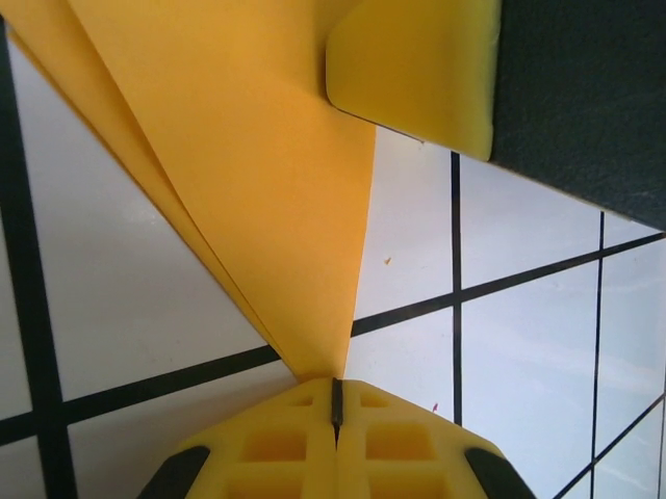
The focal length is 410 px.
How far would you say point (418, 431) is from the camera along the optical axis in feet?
0.230

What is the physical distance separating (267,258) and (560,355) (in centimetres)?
13.7

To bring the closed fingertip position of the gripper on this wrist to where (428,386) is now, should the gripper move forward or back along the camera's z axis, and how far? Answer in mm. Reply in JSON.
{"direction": "forward", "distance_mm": 23}

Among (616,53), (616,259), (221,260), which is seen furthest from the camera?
(616,259)

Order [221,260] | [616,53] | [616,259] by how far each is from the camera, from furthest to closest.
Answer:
[616,259] > [221,260] > [616,53]

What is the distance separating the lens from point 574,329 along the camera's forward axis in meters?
0.169

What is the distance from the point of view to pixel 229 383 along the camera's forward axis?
0.266 ft

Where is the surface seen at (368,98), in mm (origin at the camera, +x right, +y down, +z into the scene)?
(7, -28, 76)

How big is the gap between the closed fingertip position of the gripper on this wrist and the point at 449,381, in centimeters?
4.4

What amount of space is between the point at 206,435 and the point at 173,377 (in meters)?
0.013

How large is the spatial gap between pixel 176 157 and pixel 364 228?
0.147ft

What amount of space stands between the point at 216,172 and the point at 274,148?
0.042ft

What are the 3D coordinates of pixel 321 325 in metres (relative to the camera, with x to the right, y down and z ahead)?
(-0.002, 0.017, 0.092)

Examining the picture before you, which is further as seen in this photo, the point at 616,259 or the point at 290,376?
the point at 616,259

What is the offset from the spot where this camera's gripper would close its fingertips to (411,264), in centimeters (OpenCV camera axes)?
(2.0, -3.1, 1.4)

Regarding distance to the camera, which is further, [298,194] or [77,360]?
[298,194]

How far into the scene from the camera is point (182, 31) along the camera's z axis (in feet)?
0.229

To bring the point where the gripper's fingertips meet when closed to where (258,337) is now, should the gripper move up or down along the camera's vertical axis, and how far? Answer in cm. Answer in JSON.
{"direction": "up", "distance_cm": 1.7}

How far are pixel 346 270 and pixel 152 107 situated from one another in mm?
51

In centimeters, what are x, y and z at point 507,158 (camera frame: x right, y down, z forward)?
(2.6, -1.4, 6.1)

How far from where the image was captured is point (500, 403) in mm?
139

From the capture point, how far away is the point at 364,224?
97 millimetres

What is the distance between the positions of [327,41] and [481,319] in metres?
0.092

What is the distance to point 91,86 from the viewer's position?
0.207ft

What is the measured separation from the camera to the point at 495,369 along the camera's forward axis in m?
0.136

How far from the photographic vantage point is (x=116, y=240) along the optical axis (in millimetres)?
67
